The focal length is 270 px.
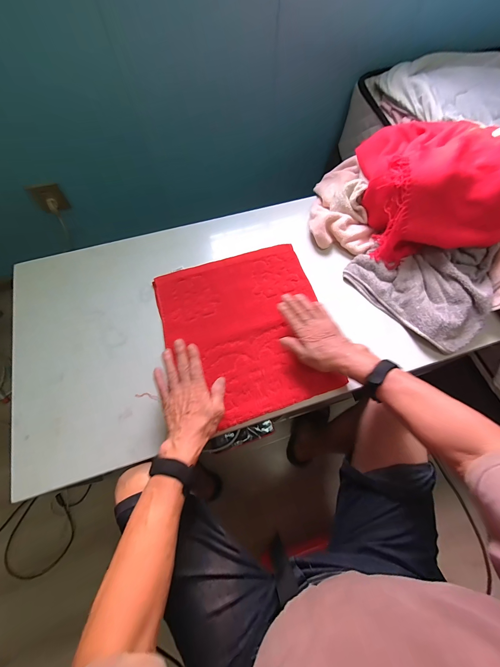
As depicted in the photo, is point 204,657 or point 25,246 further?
point 25,246

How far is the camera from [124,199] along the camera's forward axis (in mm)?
1241

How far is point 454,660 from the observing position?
0.198m

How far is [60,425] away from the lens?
19.43 inches

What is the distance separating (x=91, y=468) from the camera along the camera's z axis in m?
0.473

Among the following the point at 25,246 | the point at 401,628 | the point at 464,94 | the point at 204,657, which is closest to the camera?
the point at 401,628

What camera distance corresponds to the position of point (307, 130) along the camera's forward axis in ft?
3.455

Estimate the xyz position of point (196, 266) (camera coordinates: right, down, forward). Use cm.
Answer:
(-12.1, -15.1, 61.6)

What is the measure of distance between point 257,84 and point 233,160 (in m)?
0.291

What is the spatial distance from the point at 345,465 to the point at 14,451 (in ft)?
1.976

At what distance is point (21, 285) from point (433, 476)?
874 mm

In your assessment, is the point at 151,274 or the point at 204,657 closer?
the point at 204,657

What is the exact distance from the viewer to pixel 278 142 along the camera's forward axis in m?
1.111

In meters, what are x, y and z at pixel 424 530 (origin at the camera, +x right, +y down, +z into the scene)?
(0.285, 0.321, 0.445)

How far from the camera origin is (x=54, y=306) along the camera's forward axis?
56.6 centimetres

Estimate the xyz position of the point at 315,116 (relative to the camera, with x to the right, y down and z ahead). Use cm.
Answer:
(24.3, -80.4, 101.5)

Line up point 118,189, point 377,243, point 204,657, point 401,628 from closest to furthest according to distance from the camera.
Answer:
1. point 401,628
2. point 204,657
3. point 377,243
4. point 118,189

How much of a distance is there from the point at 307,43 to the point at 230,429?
47.37 inches

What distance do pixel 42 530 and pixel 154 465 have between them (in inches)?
26.69

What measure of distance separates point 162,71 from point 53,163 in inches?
21.85

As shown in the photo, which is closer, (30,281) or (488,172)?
(488,172)

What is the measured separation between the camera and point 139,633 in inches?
10.01

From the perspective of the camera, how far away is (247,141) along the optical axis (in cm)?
117.2
